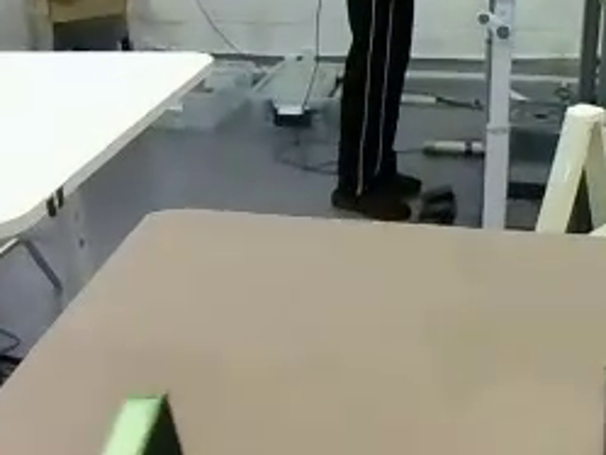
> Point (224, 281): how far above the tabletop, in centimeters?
0.0
